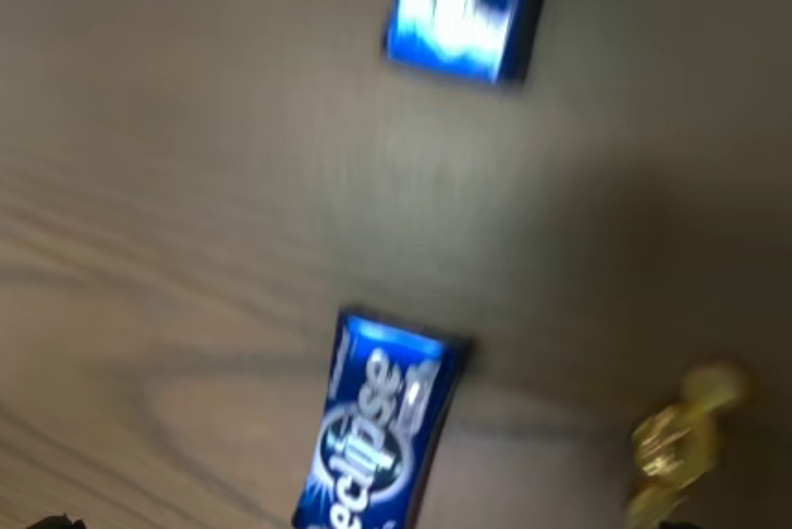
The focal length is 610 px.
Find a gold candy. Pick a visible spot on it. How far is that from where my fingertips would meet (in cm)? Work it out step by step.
Where the fingertips would meet: at (378, 523), depth: about 9.9 cm
Gold candy: at (676, 443), depth: about 17.1 cm
Ahead = object depth - fingertip depth = 17.1 - 9.9 = 7.2 cm
Right of the fingertips: about 8.5 cm
Down from the fingertips: about 0.0 cm
Distance = sqrt(ahead^2 + right^2 + down^2) = sqrt(7.2^2 + 8.5^2 + 0.0^2) = 11.1 cm
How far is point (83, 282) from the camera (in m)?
0.241
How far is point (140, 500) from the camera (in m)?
0.249
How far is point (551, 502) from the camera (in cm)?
19.9
